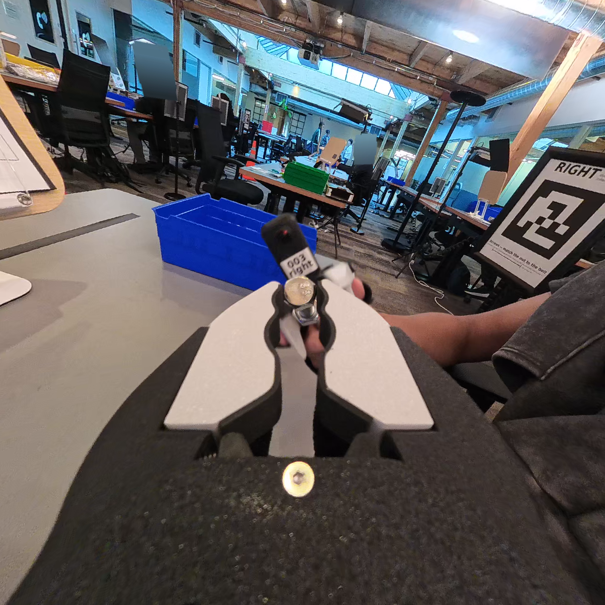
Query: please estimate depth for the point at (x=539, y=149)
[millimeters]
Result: 4595 mm
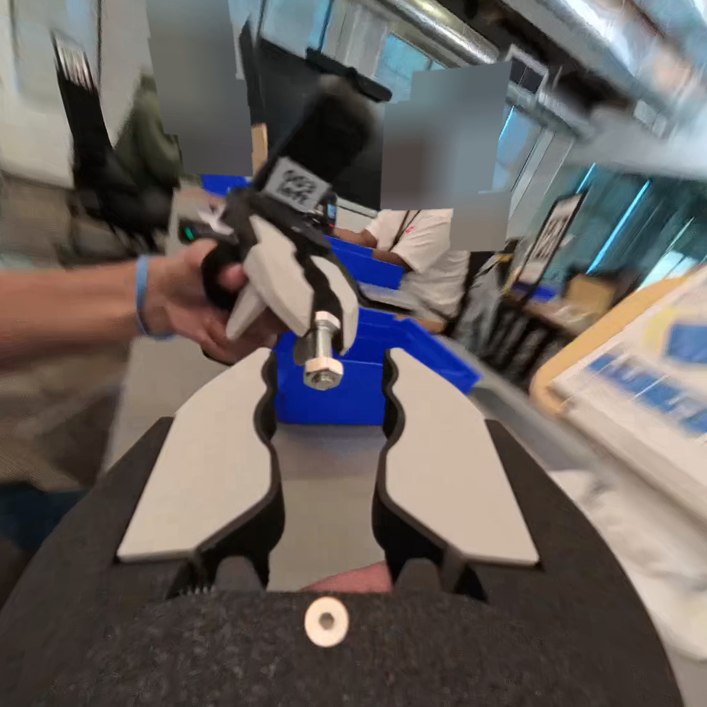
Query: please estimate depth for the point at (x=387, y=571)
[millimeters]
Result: 264 mm
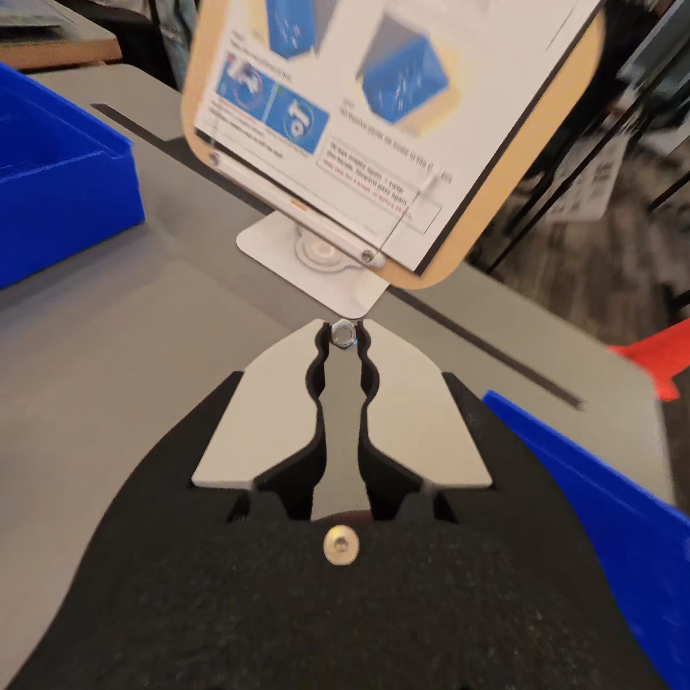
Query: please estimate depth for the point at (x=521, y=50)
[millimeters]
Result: 217 mm
